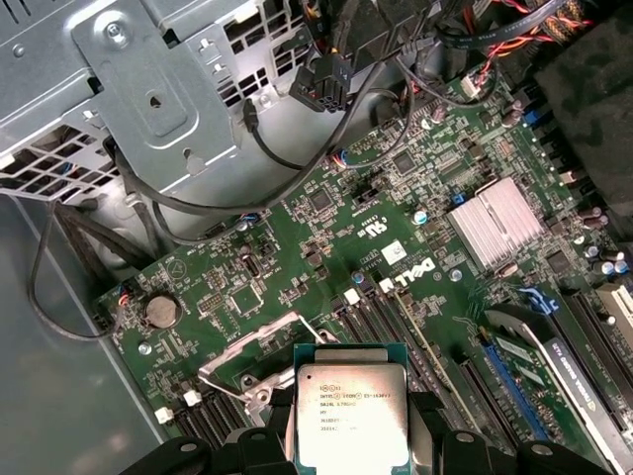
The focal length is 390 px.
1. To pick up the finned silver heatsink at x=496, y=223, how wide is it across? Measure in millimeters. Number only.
45
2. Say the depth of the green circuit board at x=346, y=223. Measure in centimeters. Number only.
25.0
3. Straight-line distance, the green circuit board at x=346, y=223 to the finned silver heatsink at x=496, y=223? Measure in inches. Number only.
3.6
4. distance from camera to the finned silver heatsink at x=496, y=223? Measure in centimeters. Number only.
23.9
